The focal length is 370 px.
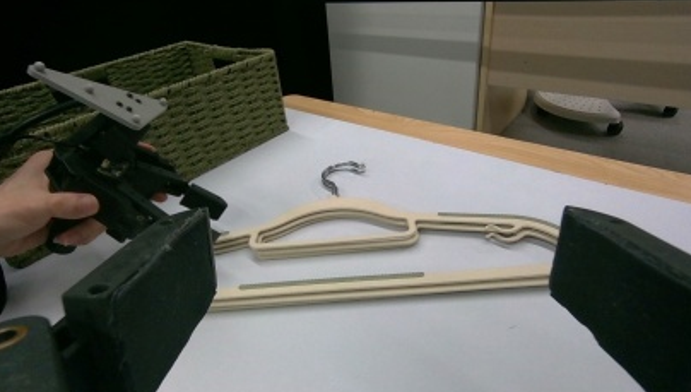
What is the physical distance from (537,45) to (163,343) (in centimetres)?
152.6

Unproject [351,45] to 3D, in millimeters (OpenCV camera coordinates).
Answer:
(28, -691, 1708)

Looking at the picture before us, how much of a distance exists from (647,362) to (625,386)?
0.649ft

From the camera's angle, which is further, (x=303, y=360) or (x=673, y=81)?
(x=673, y=81)

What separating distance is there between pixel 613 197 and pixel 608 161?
0.114m

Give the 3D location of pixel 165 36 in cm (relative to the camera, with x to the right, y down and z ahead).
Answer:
(-51.0, -45.0, 105.2)

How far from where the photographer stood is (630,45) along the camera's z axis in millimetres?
1135

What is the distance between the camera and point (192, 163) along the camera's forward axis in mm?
484

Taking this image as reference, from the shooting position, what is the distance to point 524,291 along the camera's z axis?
0.918 feet

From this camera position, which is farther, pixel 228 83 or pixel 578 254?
pixel 228 83

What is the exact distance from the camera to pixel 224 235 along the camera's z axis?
1.212ft

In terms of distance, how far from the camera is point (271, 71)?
1.741ft

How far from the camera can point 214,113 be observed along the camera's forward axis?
0.487 m

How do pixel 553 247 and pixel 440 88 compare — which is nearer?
pixel 553 247

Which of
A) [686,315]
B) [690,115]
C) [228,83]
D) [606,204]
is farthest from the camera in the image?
[690,115]

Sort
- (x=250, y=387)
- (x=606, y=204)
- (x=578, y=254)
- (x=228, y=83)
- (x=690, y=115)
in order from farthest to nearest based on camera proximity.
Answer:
(x=690, y=115) > (x=228, y=83) > (x=606, y=204) > (x=250, y=387) > (x=578, y=254)

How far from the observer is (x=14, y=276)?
0.367 meters

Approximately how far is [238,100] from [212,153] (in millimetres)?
80

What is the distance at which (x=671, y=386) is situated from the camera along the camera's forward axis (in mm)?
65

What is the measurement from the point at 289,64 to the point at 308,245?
1.211 meters

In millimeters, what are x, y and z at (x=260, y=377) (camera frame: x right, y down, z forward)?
(-57, 122, 248)

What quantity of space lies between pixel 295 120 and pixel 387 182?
25.4cm

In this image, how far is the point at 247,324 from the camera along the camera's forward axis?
0.937 feet
